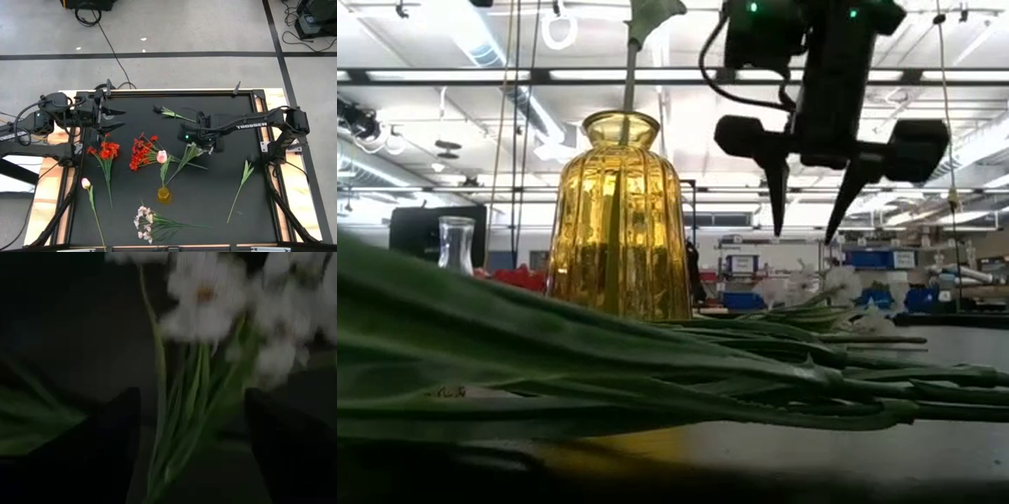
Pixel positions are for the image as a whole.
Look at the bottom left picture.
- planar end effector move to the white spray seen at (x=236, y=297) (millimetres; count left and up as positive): -32, +25
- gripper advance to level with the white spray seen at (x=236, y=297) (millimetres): 83
